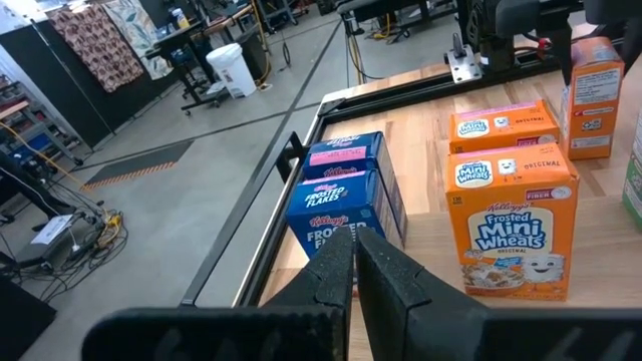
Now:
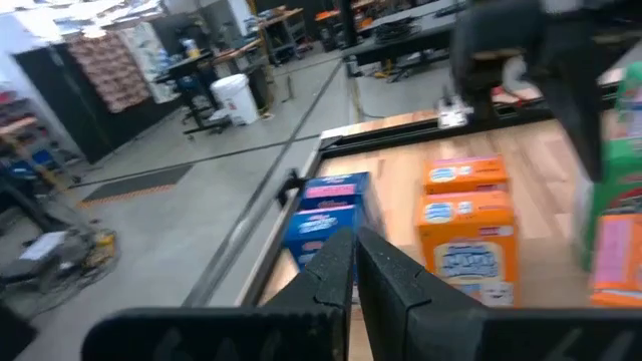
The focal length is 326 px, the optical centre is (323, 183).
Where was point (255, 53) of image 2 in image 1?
[248, 20]
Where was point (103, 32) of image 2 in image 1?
[87, 7]
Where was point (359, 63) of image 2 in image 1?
[358, 19]
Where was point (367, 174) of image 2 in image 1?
[379, 135]
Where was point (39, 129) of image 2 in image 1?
[35, 113]
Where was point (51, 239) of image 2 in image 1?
[59, 222]
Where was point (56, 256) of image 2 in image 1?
[65, 239]
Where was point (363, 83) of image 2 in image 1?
[362, 45]
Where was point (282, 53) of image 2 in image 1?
[276, 19]
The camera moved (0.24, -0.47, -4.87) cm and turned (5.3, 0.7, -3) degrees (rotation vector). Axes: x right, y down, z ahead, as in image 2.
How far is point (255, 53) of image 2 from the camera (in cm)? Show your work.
In image 1: (248, 20)
Lens distortion: small
Without the rotation = (248, 20) rotated by (-5.3, -0.7, 3) degrees = (254, 52)
Parallax in x = 254 − 255 = -1 px, too small to triangulate
Depth by eye ≈ 522.4 cm
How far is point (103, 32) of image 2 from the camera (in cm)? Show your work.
In image 1: (87, 7)
Lens distortion: small
Without the rotation = (87, 7) rotated by (-5.3, -0.7, 3) degrees = (100, 31)
Parallax in x = 100 − 103 = -3 px, too small to triangulate
Depth by eye ≈ 498.6 cm
